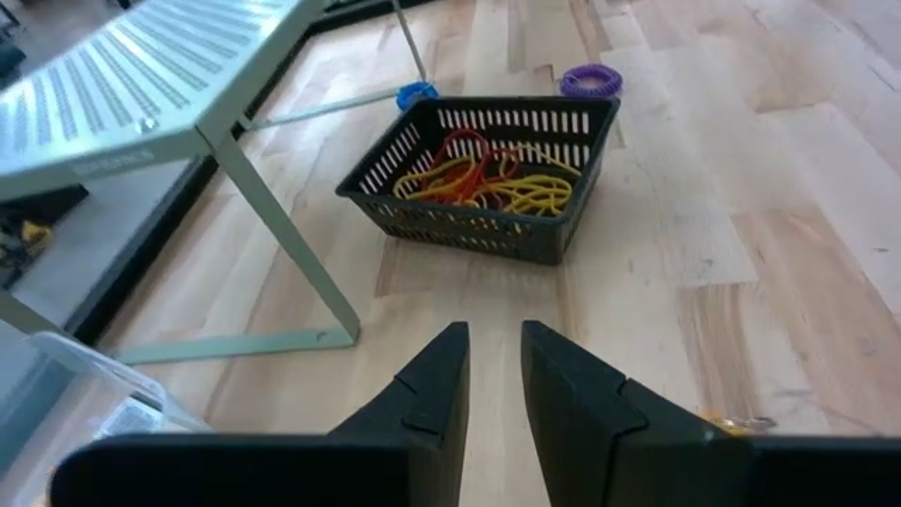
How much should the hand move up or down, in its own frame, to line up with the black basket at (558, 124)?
3.5 cm up
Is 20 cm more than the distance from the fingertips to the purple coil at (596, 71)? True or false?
false
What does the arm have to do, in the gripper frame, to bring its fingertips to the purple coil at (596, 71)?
11.3 cm right, then 7.3 cm up, then 33.4 cm forward
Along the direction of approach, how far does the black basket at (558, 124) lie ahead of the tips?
21.6 cm
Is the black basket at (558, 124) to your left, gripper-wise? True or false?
false
